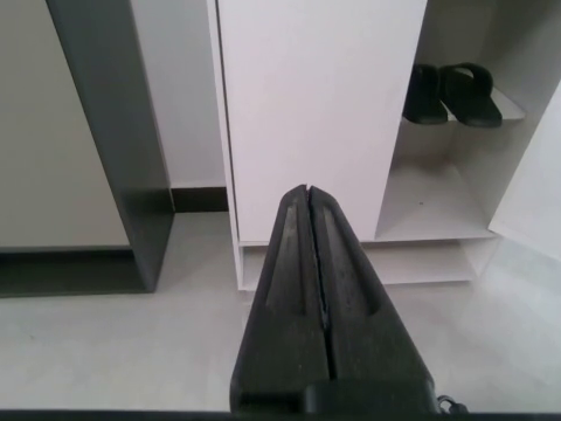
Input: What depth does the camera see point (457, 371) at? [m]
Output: Around 0.70 metres.
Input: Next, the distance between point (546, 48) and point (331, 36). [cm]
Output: That's roughly 36 centimetres.
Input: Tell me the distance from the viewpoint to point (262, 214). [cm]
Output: Around 66 centimetres.
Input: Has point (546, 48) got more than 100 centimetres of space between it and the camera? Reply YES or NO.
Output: NO
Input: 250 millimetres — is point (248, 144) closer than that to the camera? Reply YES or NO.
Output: NO
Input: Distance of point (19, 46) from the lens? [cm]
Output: Depth: 46 centimetres.
